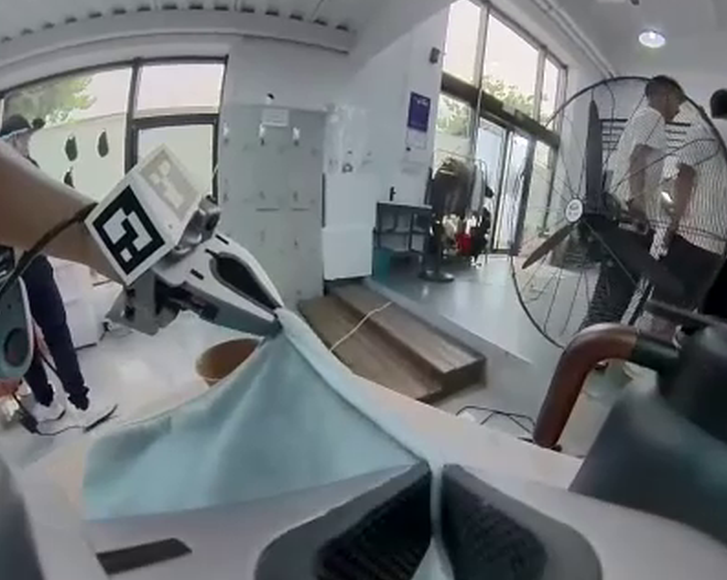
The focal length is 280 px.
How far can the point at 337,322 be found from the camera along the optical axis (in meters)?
2.243

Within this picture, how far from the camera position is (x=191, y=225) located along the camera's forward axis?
0.797ft

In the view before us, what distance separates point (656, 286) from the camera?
14.97 inches

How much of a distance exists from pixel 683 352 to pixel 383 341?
6.154 ft

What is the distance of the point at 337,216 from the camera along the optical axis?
2.765m

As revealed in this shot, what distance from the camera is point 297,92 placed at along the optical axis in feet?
8.591

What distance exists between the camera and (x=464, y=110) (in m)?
3.644

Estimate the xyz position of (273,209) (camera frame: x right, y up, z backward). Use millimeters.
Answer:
(-807, 716, -2512)

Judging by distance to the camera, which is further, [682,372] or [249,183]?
[249,183]

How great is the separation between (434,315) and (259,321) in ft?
5.894

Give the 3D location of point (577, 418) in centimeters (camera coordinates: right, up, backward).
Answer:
(101.5, -61.5, -97.7)

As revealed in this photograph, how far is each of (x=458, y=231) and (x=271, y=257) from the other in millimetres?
2402

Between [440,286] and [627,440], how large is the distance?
264.9cm

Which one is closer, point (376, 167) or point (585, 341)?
point (585, 341)

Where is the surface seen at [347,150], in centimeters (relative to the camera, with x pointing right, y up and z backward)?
(-19.9, 134.5, -264.7)

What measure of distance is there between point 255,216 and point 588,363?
8.757ft

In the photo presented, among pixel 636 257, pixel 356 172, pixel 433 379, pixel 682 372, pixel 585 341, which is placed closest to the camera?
pixel 682 372

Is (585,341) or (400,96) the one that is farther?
(400,96)

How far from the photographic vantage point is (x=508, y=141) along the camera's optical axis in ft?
13.484

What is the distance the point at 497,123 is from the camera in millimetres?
3912

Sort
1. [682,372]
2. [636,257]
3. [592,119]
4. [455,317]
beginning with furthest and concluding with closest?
[455,317] → [592,119] → [636,257] → [682,372]

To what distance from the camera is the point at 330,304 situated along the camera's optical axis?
2.668 m

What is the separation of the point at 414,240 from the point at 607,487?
11.822 feet
